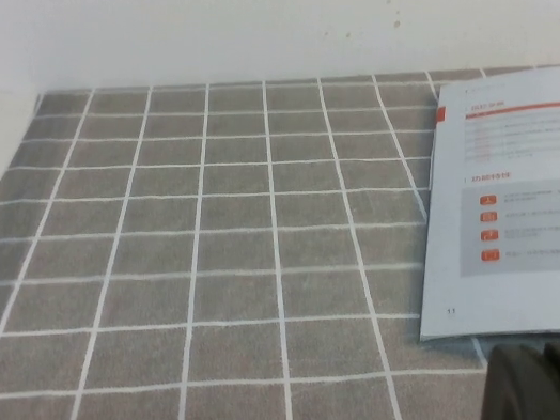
the spot at pixel (175, 270) camera distance: 39 cm
closer to viewer the spot at pixel (545, 298) vs the spot at pixel (464, 64): The spot at pixel (545, 298)
farthest of the spot at pixel (1, 413) and the spot at pixel (46, 197): The spot at pixel (46, 197)
the spot at pixel (454, 372)/the spot at pixel (399, 233) farther from lens: The spot at pixel (399, 233)
distance between the spot at pixel (1, 413) and the spot at pixel (175, 270): 12 cm
